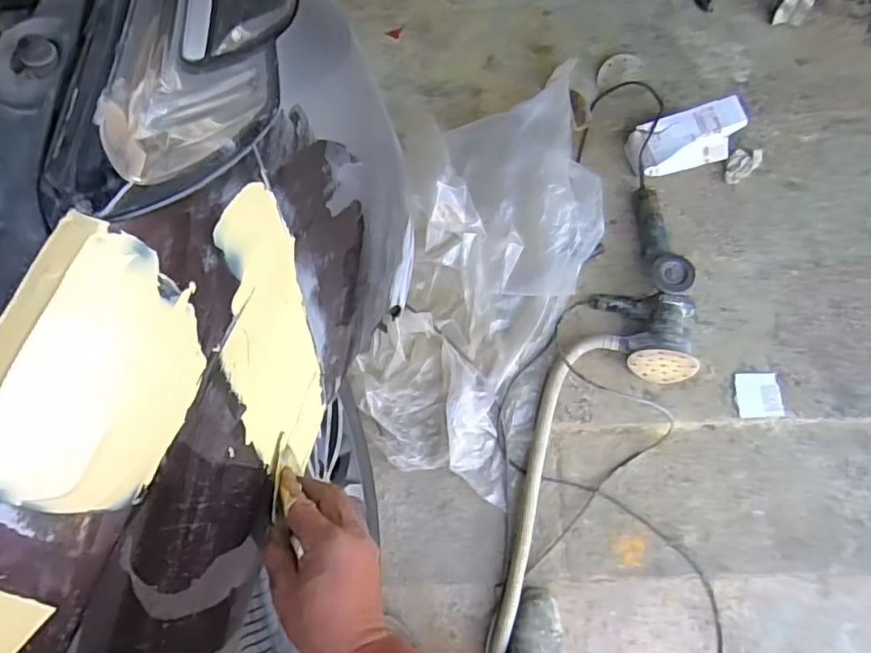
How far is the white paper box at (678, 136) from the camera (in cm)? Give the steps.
Edges: (627, 160), (748, 120)
Real size ~ 31.8 cm
Size in pixels = sqrt((748 - 627)**2 + (160 - 120)**2) = 127 px
Focal length ~ 580 px
Depth = focal length * real size / size in pixels = 580 * 31.8 / 127 = 145.2 cm
